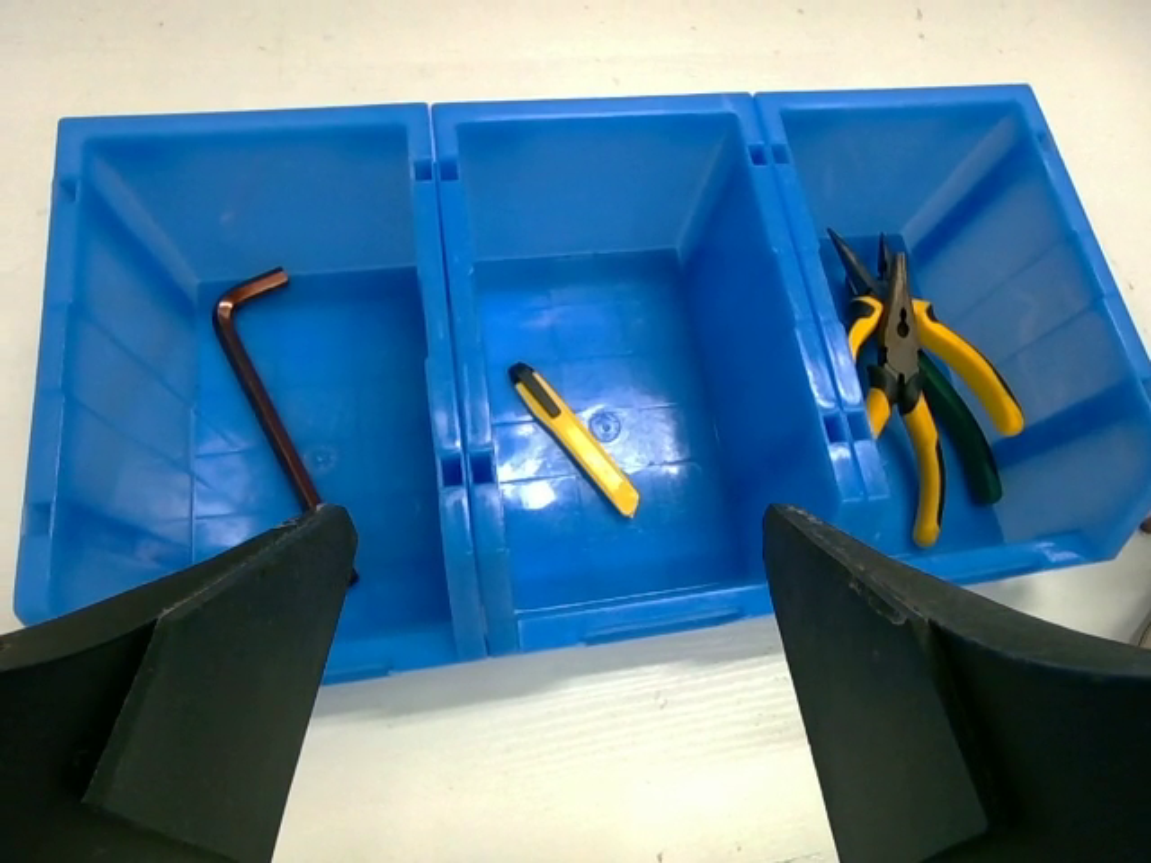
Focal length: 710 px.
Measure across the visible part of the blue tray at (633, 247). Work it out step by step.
True size: about 24.0 cm
Edge pixels: (570, 102), (588, 643)
Size in the image = sqrt((588 - 570)^2 + (643 - 102)^2) = 541 px
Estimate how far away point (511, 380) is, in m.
0.386
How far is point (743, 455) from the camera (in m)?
0.361
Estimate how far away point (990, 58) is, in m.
0.515
